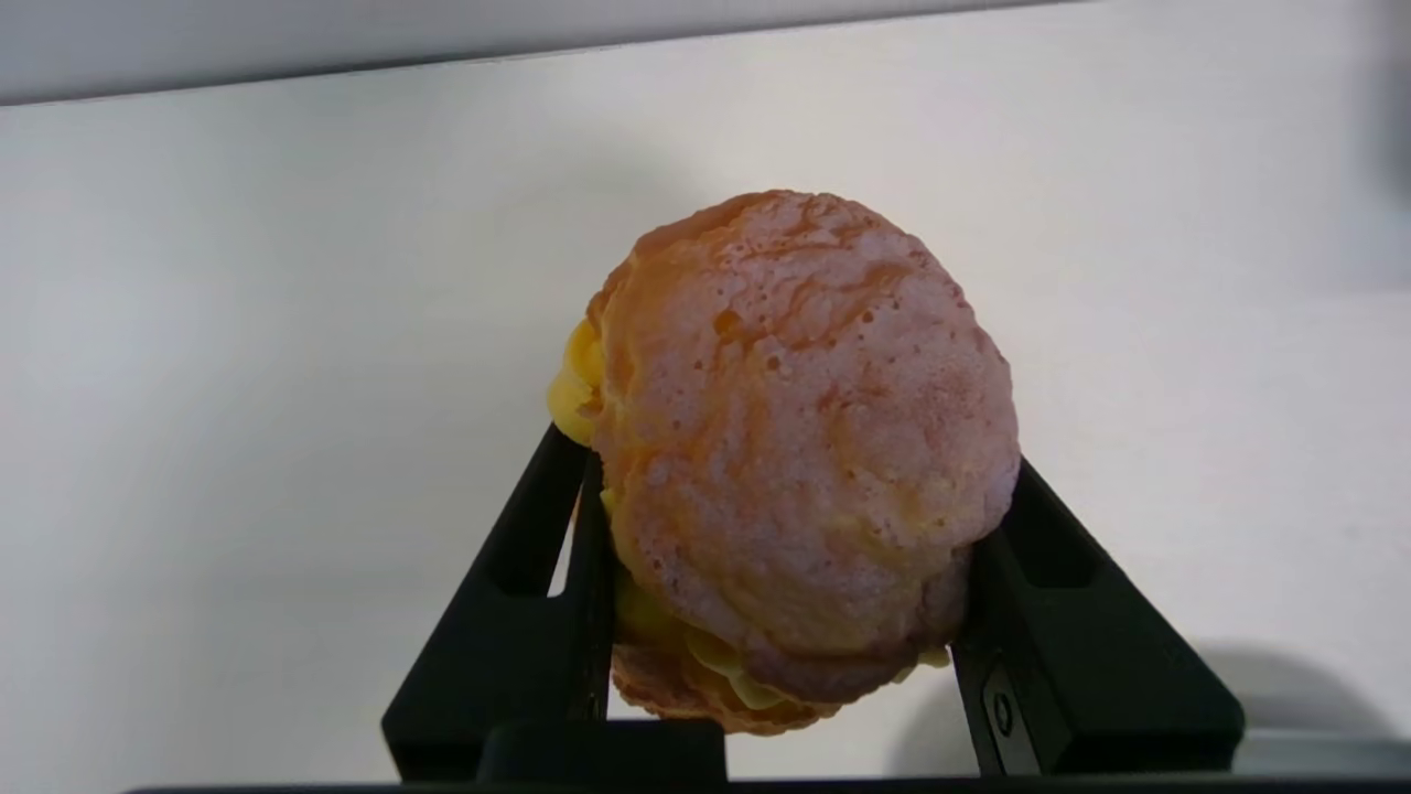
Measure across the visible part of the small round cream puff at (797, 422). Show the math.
Physical span: about 7.2 cm
Edge pixels: (764, 192), (838, 708)
Span in pixels = sqrt((838 - 764)^2 + (708 - 192)^2) = 521 px
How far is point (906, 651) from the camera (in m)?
0.09
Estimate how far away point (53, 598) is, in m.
0.22
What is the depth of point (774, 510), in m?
0.09
